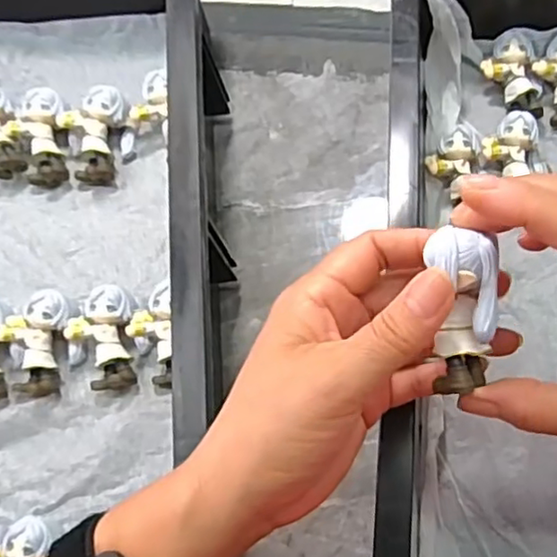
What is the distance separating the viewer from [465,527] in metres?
0.32

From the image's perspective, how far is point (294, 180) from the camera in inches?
17.27

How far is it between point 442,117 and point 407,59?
79 mm

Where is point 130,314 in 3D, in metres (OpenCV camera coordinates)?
(-0.080, 0.025, 0.396)

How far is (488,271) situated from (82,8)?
412 millimetres

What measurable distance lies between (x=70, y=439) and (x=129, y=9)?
311mm

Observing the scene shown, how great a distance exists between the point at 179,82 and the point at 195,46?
2.6 centimetres

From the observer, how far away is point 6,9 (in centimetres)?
52.5

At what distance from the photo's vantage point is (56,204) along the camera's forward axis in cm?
46.1

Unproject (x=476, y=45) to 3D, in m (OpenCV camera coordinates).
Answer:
(0.141, -0.158, 0.429)

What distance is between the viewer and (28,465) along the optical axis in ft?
1.29

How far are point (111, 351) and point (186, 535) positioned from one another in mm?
196

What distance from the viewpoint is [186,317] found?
0.31 meters

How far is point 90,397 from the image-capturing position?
40.1 centimetres

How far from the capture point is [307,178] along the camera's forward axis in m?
0.44

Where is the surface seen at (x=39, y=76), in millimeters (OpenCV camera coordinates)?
(-151, -131, 502)

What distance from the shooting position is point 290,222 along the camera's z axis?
0.43 meters
